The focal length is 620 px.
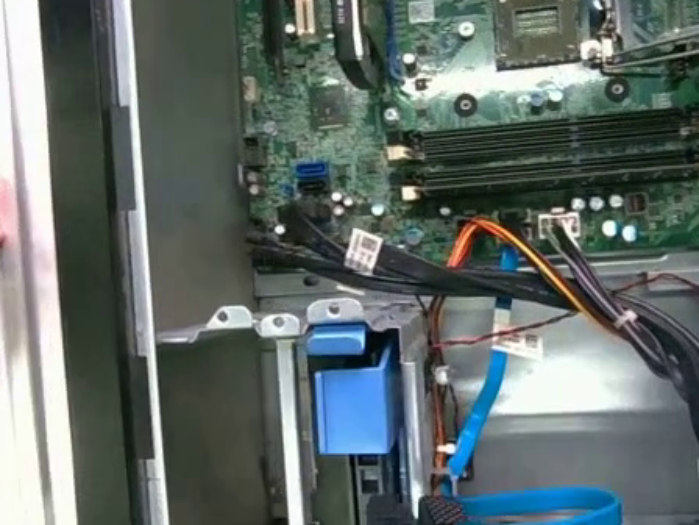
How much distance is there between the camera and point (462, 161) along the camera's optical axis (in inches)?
12.51

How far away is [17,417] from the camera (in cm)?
39.4

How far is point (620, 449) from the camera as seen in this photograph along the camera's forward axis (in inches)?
12.61

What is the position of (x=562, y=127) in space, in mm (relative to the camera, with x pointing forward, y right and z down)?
(306, 106, -67)

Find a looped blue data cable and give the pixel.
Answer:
(539,514)

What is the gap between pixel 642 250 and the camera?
30.7cm

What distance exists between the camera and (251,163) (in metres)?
0.332

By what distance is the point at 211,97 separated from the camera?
29.4 centimetres

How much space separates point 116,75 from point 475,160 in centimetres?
18.2

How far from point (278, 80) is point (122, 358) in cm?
19.6

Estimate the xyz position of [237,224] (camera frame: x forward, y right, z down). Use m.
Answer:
(0.318, -0.056, -0.019)

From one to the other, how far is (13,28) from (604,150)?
36.1 cm

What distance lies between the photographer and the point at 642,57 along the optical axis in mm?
303

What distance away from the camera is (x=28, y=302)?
0.393 meters

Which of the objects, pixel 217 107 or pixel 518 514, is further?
pixel 217 107

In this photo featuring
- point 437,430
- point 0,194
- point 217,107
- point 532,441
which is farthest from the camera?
point 0,194

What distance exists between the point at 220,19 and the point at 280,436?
22.6 centimetres

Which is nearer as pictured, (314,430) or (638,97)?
(314,430)
